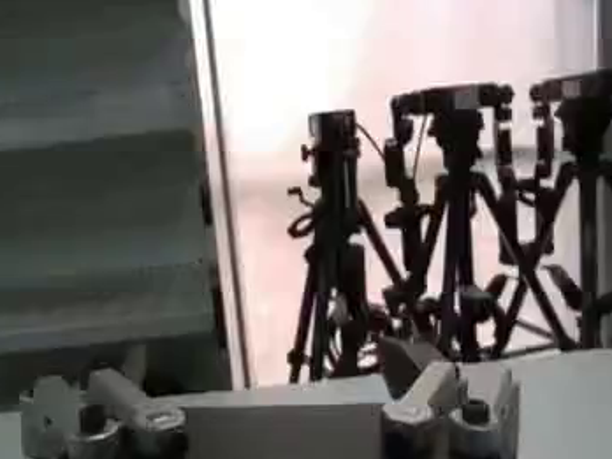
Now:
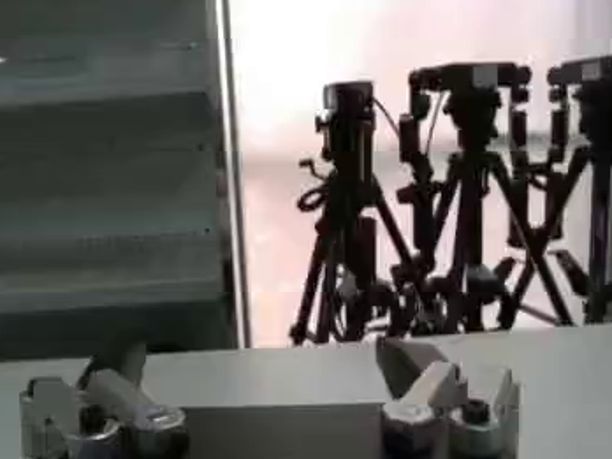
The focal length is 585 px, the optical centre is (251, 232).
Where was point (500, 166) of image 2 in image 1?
[486, 186]
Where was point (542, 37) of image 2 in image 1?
[525, 54]
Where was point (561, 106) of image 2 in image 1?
[545, 122]
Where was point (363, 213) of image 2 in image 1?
[351, 239]
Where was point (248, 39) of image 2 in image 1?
[234, 71]
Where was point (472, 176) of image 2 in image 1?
[459, 197]
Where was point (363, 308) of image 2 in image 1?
[356, 333]
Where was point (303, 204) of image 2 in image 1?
[294, 231]
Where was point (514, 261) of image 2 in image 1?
[506, 278]
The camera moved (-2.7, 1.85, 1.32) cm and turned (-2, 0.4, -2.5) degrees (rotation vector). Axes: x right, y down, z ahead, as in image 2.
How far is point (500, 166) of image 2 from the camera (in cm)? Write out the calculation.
Same point in image 1: (486, 186)
Lens distortion: small
Corrected for the turn = (486, 186) rotated by (2, -0.4, 2.5) degrees = (484, 176)
Disparity in x = 484 - 500 = -16 px
Pixels from centre = 484 - 251 = 233 px
Depth = (focal length * move right - pixels from centre * move ahead) / disparity = (585 * (-2.7) - 233 * 1.32) / (-16) = (-1579.5 - 307.56) / (-16) = -1887.06 / (-16) = 117.9 cm
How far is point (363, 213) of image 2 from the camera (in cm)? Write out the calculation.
Same point in image 1: (351, 239)
Lens distortion: small
Corrected for the turn = (351, 239) rotated by (2, -0.4, 2.5) degrees = (347, 223)
Disparity in x = 347 - 363 = -16 px
Pixels from centre = 347 - 251 = 96 px
Depth = (focal length * move right - pixels from centre * move ahead) / disparity = (585 * (-2.7) - 96 * 1.32) / (-16) = (-1579.5 - 126.72) / (-16) = -1706.22 / (-16) = 106.6 cm
